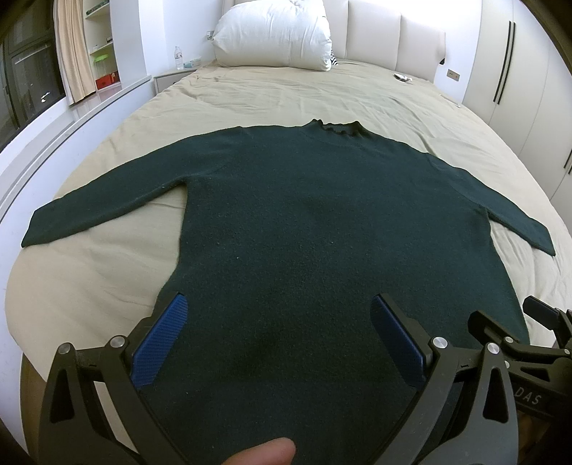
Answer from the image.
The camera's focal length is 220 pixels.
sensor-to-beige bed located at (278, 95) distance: 605mm
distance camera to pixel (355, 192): 316mm
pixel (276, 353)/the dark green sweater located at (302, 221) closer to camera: Pixel (276, 353)
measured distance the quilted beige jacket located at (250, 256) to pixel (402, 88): No quilted beige jacket visible
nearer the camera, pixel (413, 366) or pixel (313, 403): Pixel (413, 366)
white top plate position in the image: White top plate not visible
